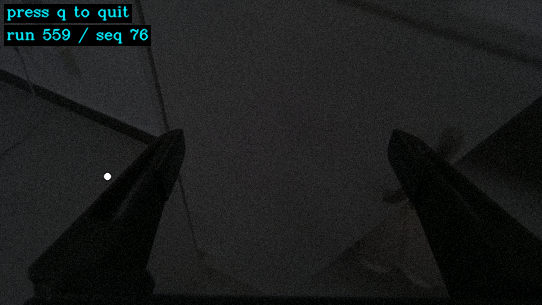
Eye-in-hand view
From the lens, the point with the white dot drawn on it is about 31.2 inches away.
